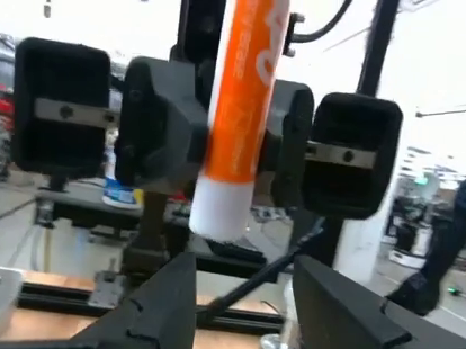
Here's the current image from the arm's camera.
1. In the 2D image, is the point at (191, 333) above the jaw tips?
no
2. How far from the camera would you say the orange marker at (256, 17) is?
93 millimetres
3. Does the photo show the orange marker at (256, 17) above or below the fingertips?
above
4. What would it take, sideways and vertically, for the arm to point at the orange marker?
0 millimetres to the right, 69 millimetres up
